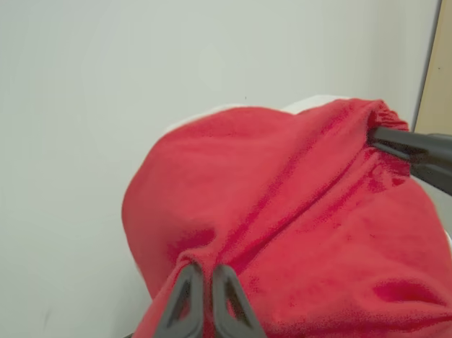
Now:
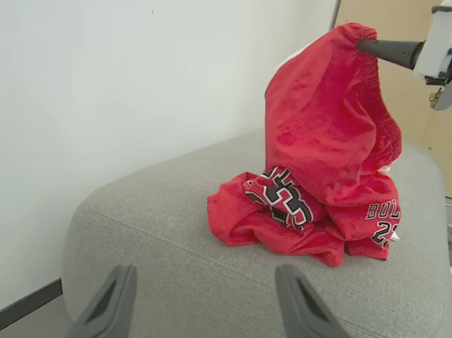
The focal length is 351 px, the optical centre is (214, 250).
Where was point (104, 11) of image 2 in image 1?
[208, 105]
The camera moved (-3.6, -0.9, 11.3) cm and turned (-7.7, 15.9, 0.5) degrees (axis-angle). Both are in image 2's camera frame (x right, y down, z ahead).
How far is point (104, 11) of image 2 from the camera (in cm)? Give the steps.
Match in image 1: (208, 105)
Lens distortion: too large to triangulate
Depth: about 66.6 cm
